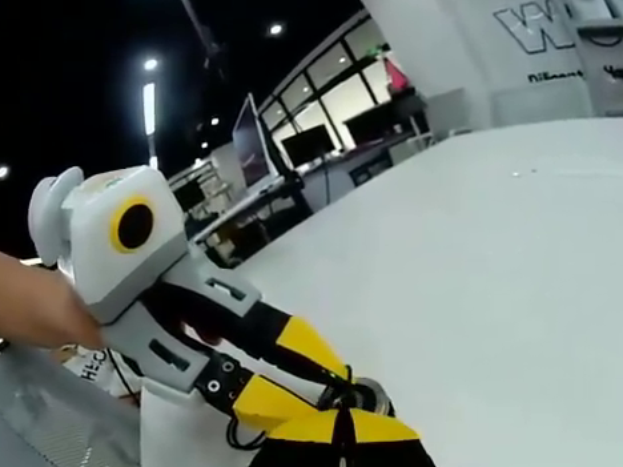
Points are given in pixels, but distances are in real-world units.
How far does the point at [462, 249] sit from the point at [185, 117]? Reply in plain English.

The estimated distance from the point at [462, 249] to the point at [185, 117] is 416 cm.

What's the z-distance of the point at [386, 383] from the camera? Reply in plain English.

From where the picture was taken, the point at [386, 383] is about 15 cm away.

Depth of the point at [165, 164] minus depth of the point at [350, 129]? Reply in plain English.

Taking the point at [350, 129] as the reference, the point at [165, 164] is farther away by 94 cm.

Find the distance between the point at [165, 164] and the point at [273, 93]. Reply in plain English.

The vector from the point at [165, 164] to the point at [273, 93] has a length of 216 cm.

